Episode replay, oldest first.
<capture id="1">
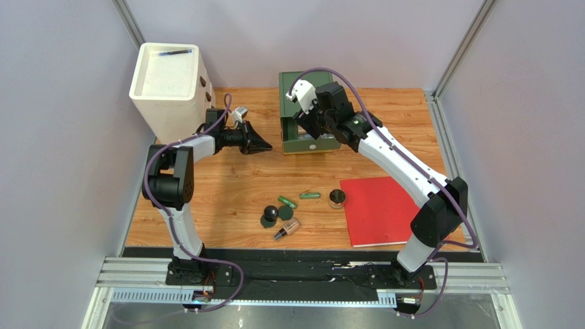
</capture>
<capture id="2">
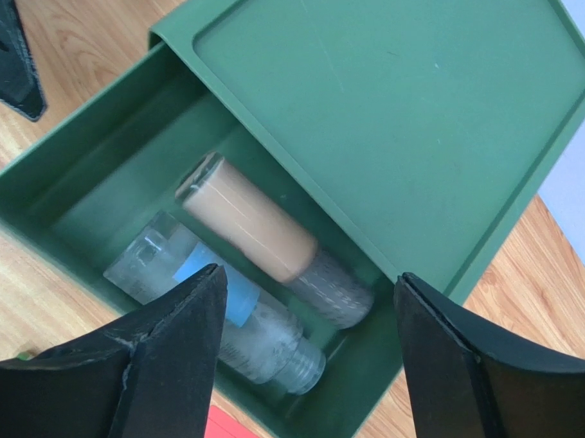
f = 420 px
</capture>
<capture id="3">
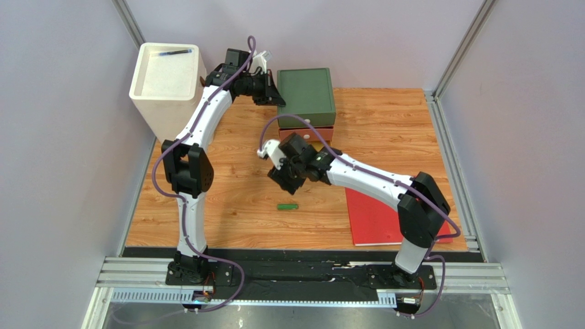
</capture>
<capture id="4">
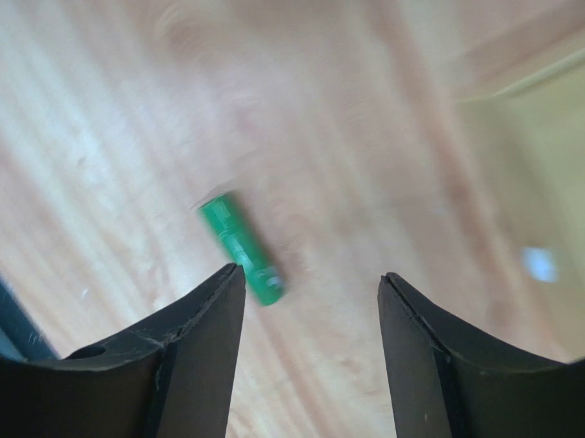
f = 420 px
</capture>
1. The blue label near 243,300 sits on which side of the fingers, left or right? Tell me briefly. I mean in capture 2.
Easy: left.
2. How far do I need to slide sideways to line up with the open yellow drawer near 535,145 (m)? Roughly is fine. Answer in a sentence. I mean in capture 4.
It's 0.13 m right.
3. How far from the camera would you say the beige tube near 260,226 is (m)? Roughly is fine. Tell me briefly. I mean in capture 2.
0.20 m.
